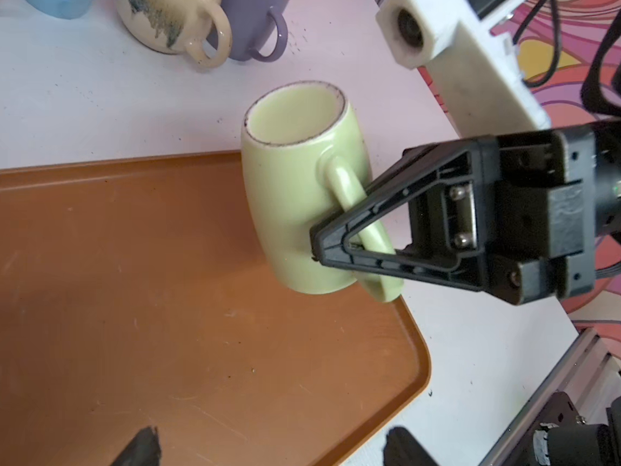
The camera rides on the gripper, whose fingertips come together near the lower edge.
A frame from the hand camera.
> how far is the brown tray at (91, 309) off the gripper centerline, left or right?
Left by 122 mm
> how much the gripper must go left-right, up-down and front-back for touching the pale green mug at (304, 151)?
Right by 15 mm, up by 49 mm, forward by 101 mm
> Teleop check — nudging the hand 200 mm forward, would it still be short of the brown tray?
No
